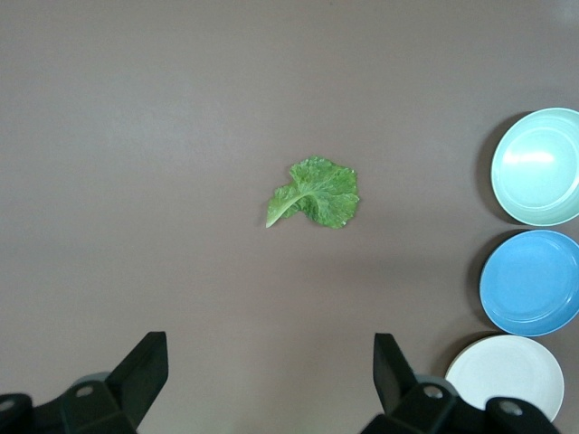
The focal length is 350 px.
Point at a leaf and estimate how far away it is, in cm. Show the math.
Pixel: (322, 190)
Edges: (275, 191), (357, 192)
Size in the image = sqrt((357 - 275)**2 + (192 - 191)**2) = 82 px
True size ~ 14.2 cm
Distance = focal length * true size / size in the image = 350 * 14.2 / 82 = 60.6 cm
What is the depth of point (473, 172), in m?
0.613
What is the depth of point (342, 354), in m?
0.665
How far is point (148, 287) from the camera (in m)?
0.639
